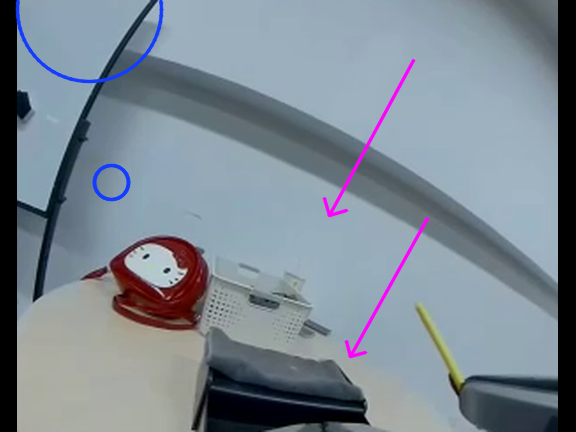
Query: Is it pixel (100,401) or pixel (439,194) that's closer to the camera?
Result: pixel (100,401)
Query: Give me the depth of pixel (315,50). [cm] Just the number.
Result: 101.5
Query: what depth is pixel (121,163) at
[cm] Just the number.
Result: 103.4
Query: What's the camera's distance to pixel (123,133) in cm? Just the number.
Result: 104.3
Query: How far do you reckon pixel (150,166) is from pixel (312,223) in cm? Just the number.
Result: 69.1
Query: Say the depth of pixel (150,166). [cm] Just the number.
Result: 104.7
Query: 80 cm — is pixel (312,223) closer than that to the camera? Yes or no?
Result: no
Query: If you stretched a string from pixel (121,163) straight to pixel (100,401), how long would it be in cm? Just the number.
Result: 100.8
